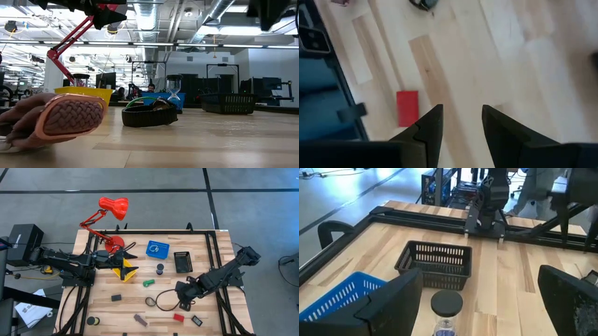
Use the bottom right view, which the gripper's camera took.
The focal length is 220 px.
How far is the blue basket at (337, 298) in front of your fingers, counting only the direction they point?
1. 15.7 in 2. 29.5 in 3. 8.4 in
3.
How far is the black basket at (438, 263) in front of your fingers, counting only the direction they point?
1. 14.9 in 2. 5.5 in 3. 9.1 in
1.
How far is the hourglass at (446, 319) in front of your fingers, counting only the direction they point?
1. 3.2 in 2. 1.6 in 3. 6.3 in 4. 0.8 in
3.
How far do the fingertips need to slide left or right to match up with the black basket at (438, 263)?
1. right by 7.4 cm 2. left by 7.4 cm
2.
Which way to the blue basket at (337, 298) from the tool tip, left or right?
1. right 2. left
2.
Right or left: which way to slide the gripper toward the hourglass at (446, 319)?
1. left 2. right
1.
